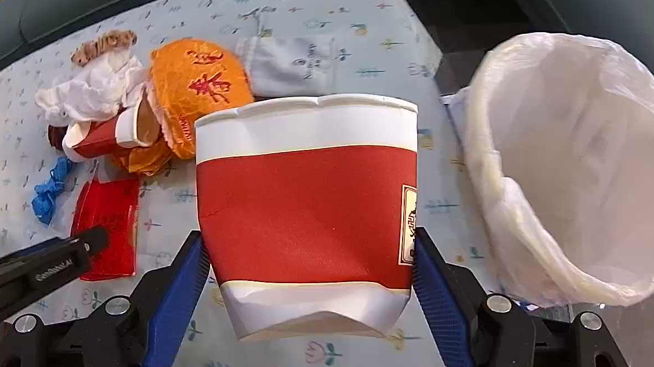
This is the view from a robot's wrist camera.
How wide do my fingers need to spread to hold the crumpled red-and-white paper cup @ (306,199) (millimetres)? Around 73 millimetres
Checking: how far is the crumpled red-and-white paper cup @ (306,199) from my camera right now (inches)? Around 4.4 inches
